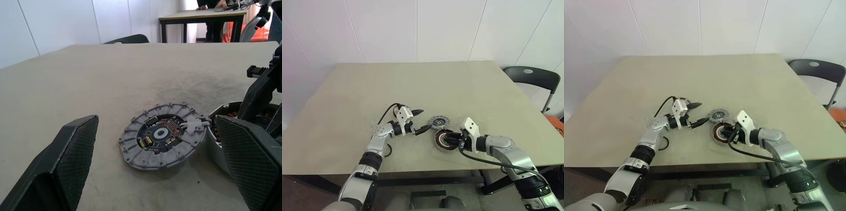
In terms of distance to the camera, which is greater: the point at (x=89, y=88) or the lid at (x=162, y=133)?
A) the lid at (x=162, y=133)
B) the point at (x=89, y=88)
B
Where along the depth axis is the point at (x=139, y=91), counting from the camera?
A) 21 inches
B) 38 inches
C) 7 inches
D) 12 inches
D
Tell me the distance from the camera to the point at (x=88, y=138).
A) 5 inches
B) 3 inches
B
